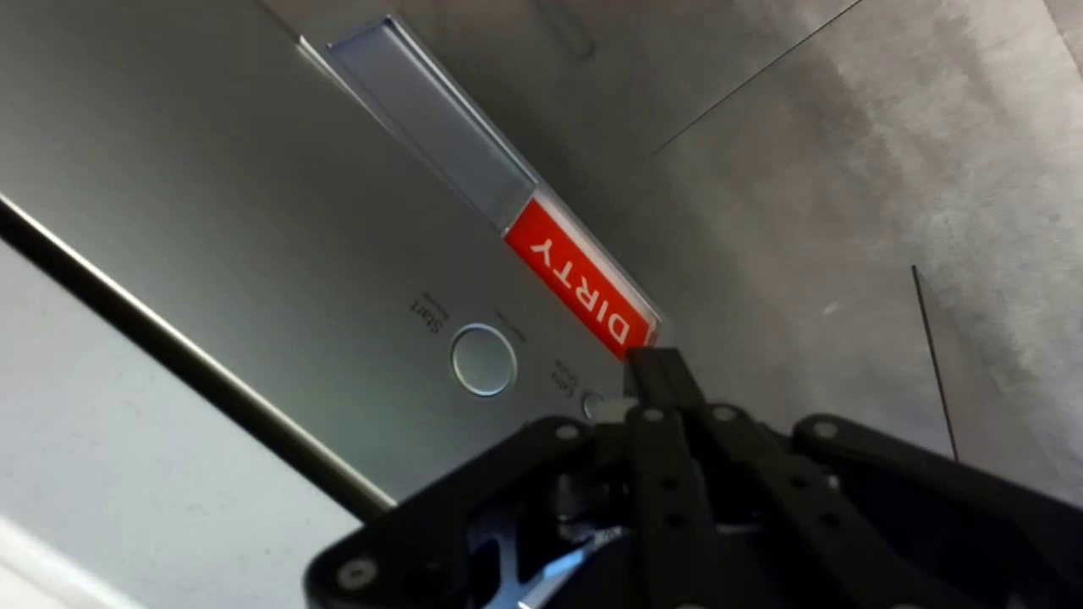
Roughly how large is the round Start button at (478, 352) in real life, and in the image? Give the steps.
Real span ≈ 2.2 cm
Opposite edges: (466, 326), (499, 393)
Span in pixels = sqrt((499 - 466)^2 + (393 - 326)^2) = 75 px
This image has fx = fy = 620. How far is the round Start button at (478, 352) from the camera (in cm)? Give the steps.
Distance = focal length * real span / span in pixels = 620 * 2.2 / 75 = 18.2 cm
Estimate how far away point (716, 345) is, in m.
1.014
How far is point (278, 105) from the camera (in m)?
0.175
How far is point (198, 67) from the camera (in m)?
0.165
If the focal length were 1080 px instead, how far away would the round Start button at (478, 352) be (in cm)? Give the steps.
Distance = focal length * real span / span in pixels = 1080 * 2.2 / 75 = 31.7 cm
